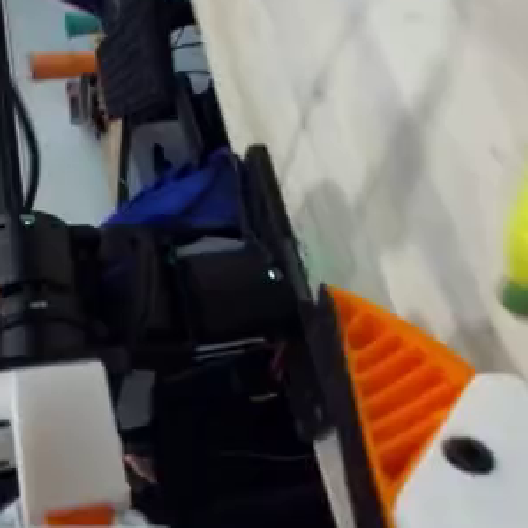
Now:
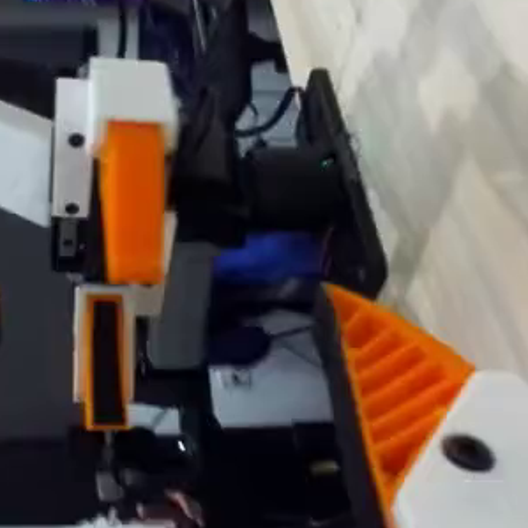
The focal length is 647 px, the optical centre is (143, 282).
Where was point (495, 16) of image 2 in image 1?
[478, 263]
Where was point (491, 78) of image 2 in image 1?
[472, 327]
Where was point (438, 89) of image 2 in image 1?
[405, 283]
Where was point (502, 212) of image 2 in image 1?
hidden
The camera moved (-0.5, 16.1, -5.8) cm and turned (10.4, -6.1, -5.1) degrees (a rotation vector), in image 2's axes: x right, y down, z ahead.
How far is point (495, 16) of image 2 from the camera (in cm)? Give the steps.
In image 1: (478, 263)
Lens distortion: small
Corrected for the turn = (478, 263) rotated by (-10.4, 6.1, 5.1) degrees = (572, 420)
Shift in y = 420 - 16 = 404 px
Pixels from centre = 420 - 282 = 138 px
Depth = (focal length * move down - pixels from centre * move ahead) / shift = (647 * 16.1 - 138 * (-5.8)) / 404 = (10416.7 - (-800.4)) / 404 = 11217.1 / 404 = 27.8 cm
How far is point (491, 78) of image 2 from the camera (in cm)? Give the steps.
In image 1: (472, 327)
Lens distortion: small
Corrected for the turn = (472, 327) rotated by (-10.4, 6.1, 5.1) degrees = (566, 491)
Shift in y = 491 - 78 = 413 px
Pixels from centre = 491 - 282 = 209 px
Depth = (focal length * move down - pixels from centre * move ahead) / shift = (647 * 16.1 - 209 * (-5.8)) / 413 = (10416.7 - (-1212.2)) / 413 = 11628.9 / 413 = 28.2 cm
